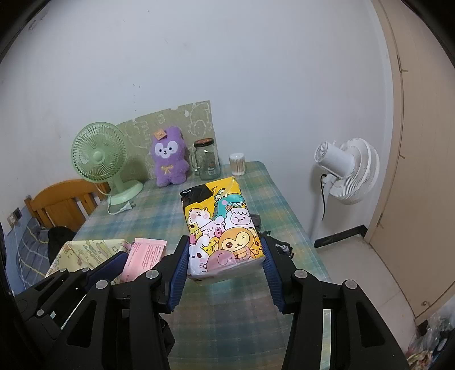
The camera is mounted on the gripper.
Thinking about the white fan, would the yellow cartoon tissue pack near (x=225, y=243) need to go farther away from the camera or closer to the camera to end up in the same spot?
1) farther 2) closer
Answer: 1) farther
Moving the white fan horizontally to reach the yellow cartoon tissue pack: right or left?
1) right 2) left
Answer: 2) left
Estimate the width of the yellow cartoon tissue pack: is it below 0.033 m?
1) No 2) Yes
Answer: 1) No
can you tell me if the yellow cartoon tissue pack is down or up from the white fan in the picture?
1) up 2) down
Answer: 2) down
